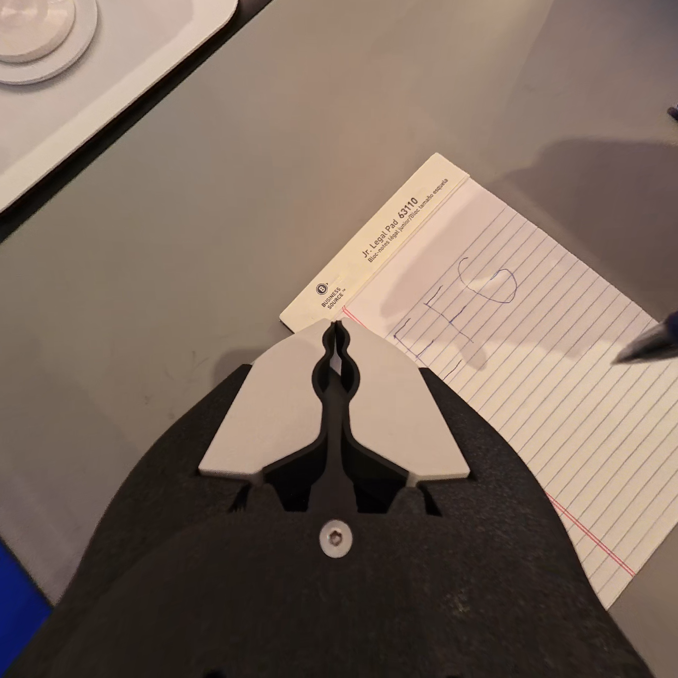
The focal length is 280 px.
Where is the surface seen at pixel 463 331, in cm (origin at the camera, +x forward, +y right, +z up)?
(14.7, 6.4, 0.4)

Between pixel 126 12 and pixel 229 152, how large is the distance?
117mm

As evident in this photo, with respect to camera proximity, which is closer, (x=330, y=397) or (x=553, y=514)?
(x=553, y=514)

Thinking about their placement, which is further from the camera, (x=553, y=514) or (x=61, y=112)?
(x=61, y=112)

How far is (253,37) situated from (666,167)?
0.818ft

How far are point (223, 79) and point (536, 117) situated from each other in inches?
7.29

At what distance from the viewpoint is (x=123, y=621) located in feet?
0.13

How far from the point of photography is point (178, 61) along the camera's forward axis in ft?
0.56

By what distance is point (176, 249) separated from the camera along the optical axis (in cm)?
16.0

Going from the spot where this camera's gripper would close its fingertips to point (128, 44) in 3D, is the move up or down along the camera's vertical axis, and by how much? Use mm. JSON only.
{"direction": "up", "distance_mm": 172}

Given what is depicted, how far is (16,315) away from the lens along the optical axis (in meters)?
0.16

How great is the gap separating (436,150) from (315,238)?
0.280 feet

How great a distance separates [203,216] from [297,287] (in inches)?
2.71

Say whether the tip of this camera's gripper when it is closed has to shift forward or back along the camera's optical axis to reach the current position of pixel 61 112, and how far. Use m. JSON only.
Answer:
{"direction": "forward", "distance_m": 0.025}

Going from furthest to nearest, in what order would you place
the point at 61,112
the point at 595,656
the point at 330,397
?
the point at 61,112 > the point at 330,397 > the point at 595,656

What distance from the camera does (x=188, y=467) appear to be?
6.4 cm

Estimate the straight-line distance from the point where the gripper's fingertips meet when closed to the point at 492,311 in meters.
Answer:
0.08

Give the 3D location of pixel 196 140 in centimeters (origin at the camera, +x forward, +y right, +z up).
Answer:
(16.8, -8.4, 11.7)

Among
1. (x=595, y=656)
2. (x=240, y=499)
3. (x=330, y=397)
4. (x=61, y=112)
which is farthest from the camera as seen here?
(x=61, y=112)

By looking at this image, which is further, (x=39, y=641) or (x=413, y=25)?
(x=413, y=25)

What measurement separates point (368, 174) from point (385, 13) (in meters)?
0.11

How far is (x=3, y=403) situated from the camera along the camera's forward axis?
0.497ft

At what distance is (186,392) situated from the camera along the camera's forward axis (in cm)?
14.9

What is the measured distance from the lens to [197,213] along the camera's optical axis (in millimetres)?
162

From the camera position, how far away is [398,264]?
0.15 m

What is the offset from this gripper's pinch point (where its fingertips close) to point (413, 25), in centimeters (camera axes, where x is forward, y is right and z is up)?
(2.8, 4.6, 18.2)

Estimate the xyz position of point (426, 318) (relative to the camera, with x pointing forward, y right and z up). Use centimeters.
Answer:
(14.9, 4.6, 1.1)
